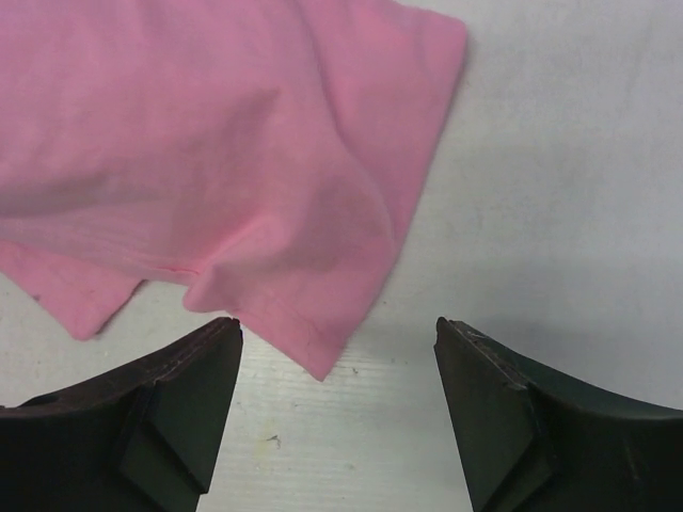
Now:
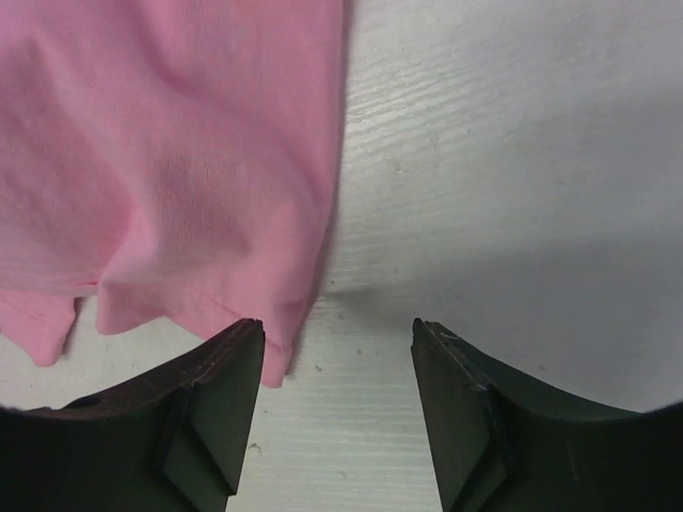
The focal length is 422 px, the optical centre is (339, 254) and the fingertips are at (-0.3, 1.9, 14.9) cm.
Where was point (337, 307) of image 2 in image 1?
[384, 324]
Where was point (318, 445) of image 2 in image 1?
[337, 440]
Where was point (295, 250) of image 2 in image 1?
[371, 272]
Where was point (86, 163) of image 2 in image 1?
[253, 173]
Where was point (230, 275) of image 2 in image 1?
[307, 283]
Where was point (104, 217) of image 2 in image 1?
[234, 215]
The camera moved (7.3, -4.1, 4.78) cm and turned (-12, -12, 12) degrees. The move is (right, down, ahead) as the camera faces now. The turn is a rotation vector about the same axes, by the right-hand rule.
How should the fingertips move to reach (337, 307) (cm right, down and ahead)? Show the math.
In image 1: (384, 324)
Lens distortion: small
Without the rotation = (384, 324) rotated by (12, 12, -12) degrees = (480, 216)
Parallax in x = 480 - 337 = 143 px
Pixels from centre = 480 - 339 = 141 px
Depth = (focal length · move right - pixels from centre · move ahead) / parallax = (422 · 7.3 - 141 · 4.78) / 143 = (3080.6 - 673.98) / 143 = 2406.62 / 143 = 16.8 cm
Right of the camera = (x - centre x) · depth / focal length = (337 - 339) · 16.8 / 422 = -0.1 cm
Down from the camera = (y - centre y) · depth / focal length = (307 - 254) · 16.8 / 422 = 2.1 cm
Offset = (right, down, depth) - fingertips = (-0.1, 2.1, 16.8) - (-0.3, 1.9, 14.9) = (0.2, 0.2, 1.9) cm
Between the fingers? maybe
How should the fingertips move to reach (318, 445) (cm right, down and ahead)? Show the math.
In image 1: (337, 440)
Lens distortion: small
Without the rotation = (337, 440) rotated by (12, 12, -12) degrees = (452, 334)
Parallax in x = 452 - 318 = 134 px
Pixels from centre = 452 - 339 = 113 px
Depth = (focal length · move right - pixels from centre · move ahead) / parallax = (422 · 7.3 - 113 · 4.78) / 134 = (3080.6 - 540.14) / 134 = 2540.46 / 134 = 19.0 cm
Right of the camera = (x - centre x) · depth / focal length = (318 - 339) · 19.0 / 422 = -0.9 cm
Down from the camera = (y - centre y) · depth / focal length = (445 - 254) · 19.0 / 422 = 8.6 cm
Offset = (right, down, depth) - fingertips = (-0.9, 8.6, 19.0) - (-0.3, 1.9, 14.9) = (-0.6, 6.7, 4.1) cm
Between the fingers? no
